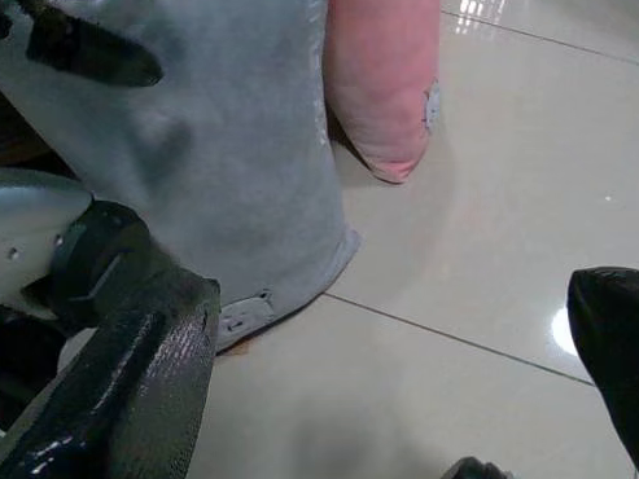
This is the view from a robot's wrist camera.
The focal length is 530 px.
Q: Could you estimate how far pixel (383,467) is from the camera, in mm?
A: 543 millimeters
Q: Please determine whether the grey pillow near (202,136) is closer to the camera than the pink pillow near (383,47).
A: yes
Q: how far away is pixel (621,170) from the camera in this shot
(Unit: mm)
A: 712 millimeters
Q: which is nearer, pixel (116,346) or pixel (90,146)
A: pixel (116,346)
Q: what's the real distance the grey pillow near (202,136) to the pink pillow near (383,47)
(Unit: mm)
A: 253 millimeters
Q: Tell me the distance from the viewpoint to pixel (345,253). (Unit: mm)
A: 639 millimeters
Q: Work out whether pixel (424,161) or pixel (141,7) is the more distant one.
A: pixel (424,161)
